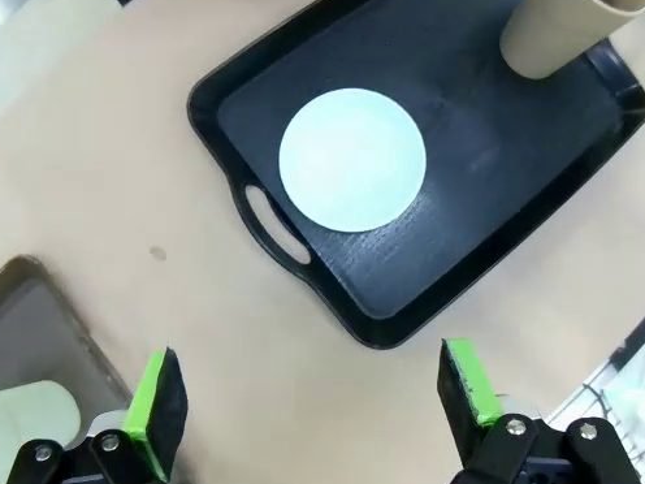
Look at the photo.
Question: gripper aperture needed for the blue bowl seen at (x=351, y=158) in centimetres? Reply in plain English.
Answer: The real width of the blue bowl seen at (x=351, y=158) is roughly 11.5 cm.

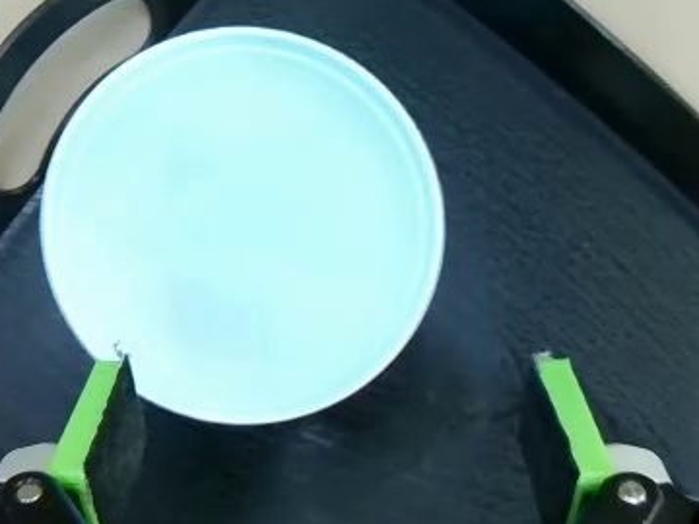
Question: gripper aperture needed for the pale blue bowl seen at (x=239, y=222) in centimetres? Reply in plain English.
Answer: The real width of the pale blue bowl seen at (x=239, y=222) is roughly 11.3 cm.

